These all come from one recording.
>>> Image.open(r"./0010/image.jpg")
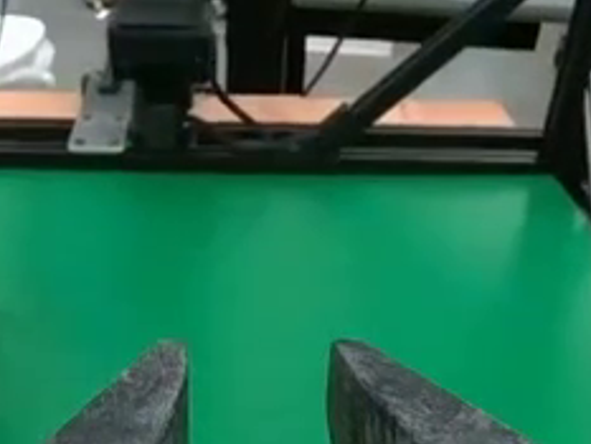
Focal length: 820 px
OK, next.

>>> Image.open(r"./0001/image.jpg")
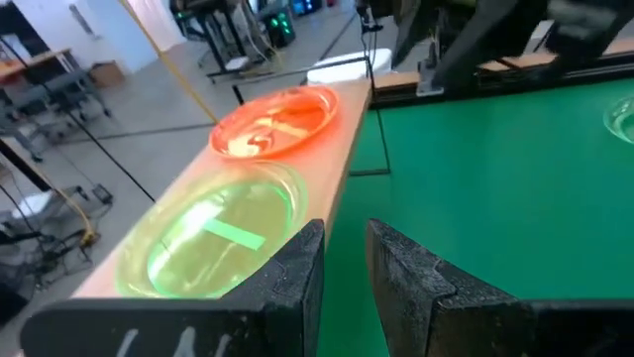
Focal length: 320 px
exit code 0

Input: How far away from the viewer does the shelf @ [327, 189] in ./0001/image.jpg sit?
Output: It's about 27.1 centimeters away.
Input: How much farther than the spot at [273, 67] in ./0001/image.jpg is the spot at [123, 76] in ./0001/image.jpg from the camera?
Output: The spot at [123, 76] in ./0001/image.jpg is farther by 165.7 centimeters.
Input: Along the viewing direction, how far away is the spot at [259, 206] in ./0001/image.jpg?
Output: Maybe 28.2 centimeters.
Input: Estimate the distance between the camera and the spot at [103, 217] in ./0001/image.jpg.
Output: It's about 219.2 centimeters away.
